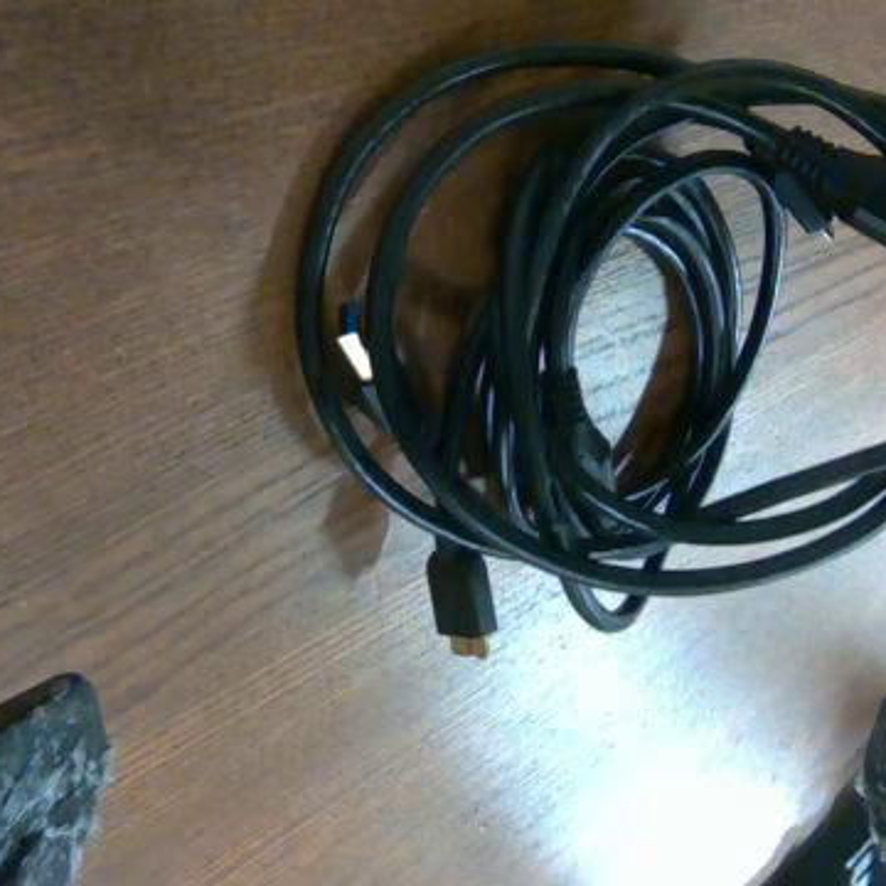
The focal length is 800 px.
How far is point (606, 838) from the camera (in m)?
0.310
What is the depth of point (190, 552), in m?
0.171
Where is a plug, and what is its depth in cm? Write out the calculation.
Position in the image: (458, 569)
Endpoints: (432, 604), (490, 593)
Size in pixels = sqrt((490 - 432)**2 + (604 - 593)**2) = 59 px
True size ~ 1.5 cm
Distance = focal length * true size / size in pixels = 800 * 1.5 / 59 = 20.3 cm
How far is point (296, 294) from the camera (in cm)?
16.6
